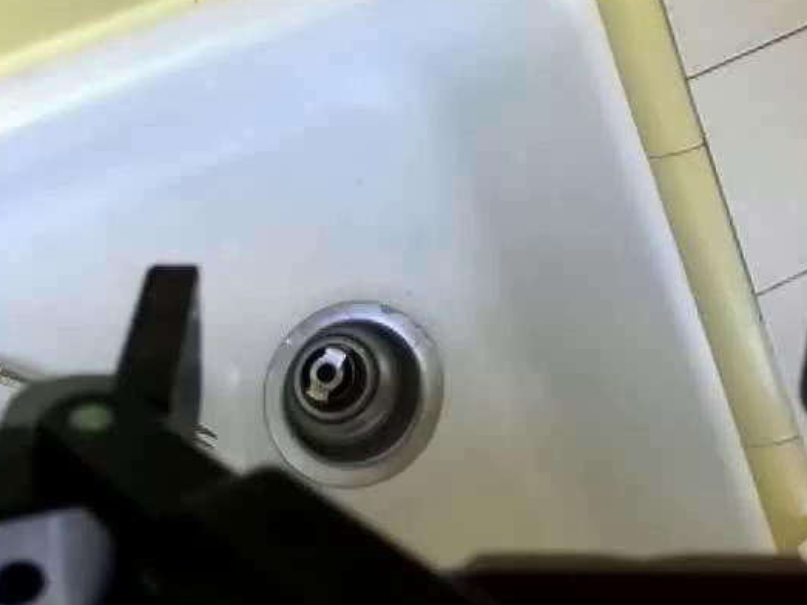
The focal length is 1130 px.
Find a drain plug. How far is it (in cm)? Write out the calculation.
Pixel: (351, 375)
Opposite edges: (354, 303), (354, 485)
Apparent size = 485 - 303 = 182 px
Real size ~ 11.0 cm
Distance from the camera = focal length * real size / apparent size = 1130 * 11.0 / 182 = 68.3 cm
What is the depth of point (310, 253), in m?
0.66
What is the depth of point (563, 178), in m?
0.59
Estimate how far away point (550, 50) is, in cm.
53.2
